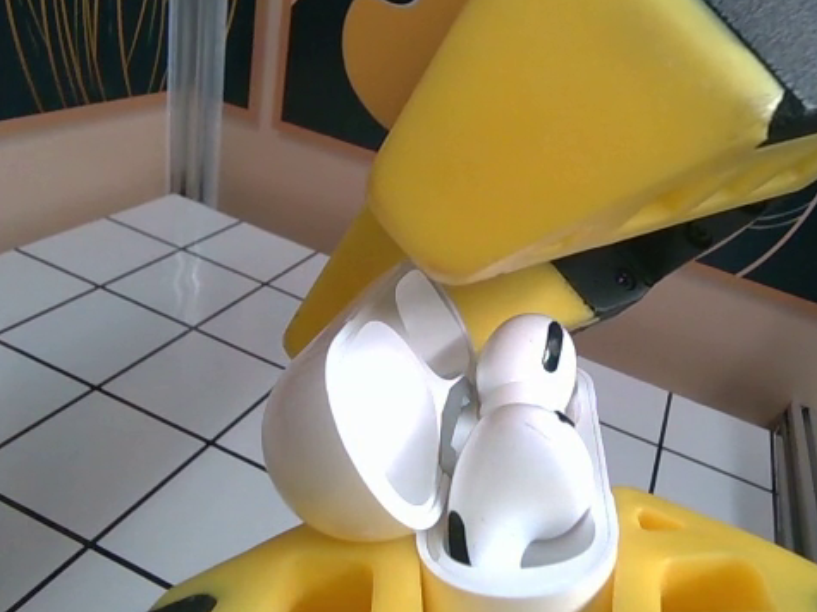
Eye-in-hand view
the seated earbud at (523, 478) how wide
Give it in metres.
0.014 metres

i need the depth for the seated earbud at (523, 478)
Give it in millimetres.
69 millimetres

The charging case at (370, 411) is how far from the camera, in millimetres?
68 millimetres

